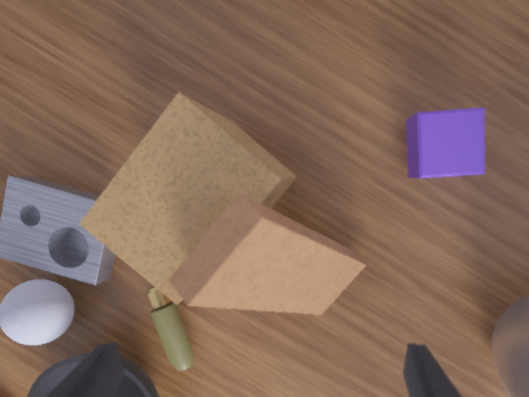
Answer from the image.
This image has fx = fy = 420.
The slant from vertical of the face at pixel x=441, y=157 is 90°.
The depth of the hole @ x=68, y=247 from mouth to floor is 16 millimetres.
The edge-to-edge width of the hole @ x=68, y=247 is 26 millimetres.
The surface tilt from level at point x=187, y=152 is 0°.
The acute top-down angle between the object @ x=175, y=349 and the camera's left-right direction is 71°.
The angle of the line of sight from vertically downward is 9°.
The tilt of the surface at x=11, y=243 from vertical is 90°.
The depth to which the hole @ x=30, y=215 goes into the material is 8 millimetres.
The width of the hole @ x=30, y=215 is 13 millimetres.
